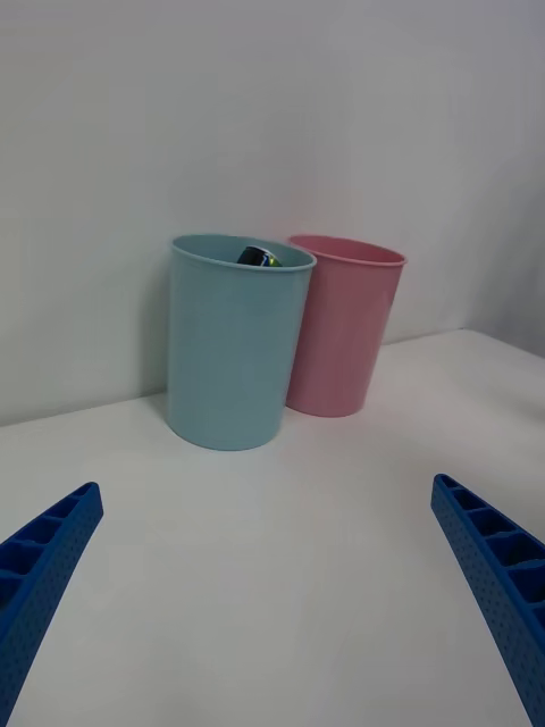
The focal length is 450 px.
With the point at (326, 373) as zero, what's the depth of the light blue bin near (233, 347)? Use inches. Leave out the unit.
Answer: -5.0
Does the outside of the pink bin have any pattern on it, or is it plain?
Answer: The outside of the pink bin is plain, with no visible pattern.
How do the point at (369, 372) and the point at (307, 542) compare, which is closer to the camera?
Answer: point at (307, 542)
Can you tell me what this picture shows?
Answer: A light blue bin with a shiny dark object inside and a pink bin stand side by side on a white surface against a pale wall, with two blue gripper fingers in the foreground.
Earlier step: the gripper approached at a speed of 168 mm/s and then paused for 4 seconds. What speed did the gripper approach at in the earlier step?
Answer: 168 mm/s
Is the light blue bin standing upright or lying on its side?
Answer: Standing upright
